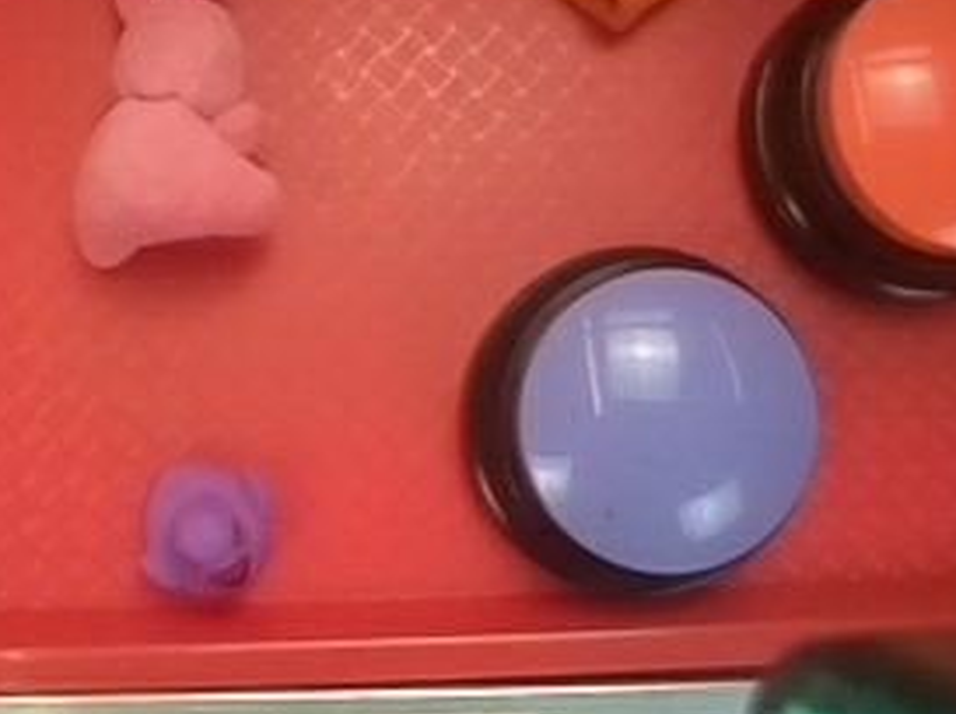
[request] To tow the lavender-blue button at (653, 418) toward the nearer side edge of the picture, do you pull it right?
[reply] yes
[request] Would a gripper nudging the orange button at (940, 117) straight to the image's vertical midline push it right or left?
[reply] left
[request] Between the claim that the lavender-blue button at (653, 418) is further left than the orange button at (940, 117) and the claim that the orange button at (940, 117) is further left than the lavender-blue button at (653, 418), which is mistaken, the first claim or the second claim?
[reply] the second claim
